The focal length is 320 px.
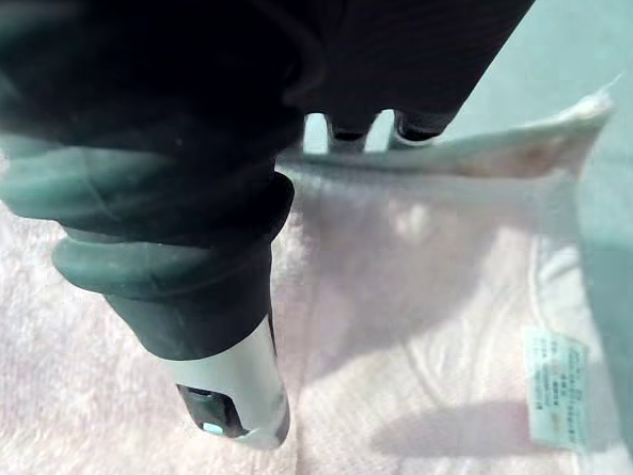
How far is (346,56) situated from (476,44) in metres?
0.03

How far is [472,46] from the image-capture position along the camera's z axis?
6.6cm

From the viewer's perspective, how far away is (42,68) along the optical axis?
1.52 inches

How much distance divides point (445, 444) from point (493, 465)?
0.03 metres

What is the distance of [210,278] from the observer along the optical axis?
2.38 inches

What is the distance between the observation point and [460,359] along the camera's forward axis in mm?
177

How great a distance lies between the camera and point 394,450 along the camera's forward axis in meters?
0.17

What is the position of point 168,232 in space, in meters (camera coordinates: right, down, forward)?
(-0.025, -0.001, 0.055)

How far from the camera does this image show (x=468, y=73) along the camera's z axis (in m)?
0.07

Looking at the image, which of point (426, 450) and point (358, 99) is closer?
point (358, 99)

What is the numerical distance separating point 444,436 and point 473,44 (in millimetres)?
183

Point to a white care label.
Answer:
[554, 389]

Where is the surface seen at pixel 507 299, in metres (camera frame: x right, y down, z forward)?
(0.109, 0.035, 0.185)

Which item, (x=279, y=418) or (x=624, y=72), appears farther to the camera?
(x=624, y=72)

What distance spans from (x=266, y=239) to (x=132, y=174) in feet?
0.09

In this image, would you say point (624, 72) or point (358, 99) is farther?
point (624, 72)

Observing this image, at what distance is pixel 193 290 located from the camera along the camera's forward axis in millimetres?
61

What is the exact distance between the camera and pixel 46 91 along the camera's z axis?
0.04m
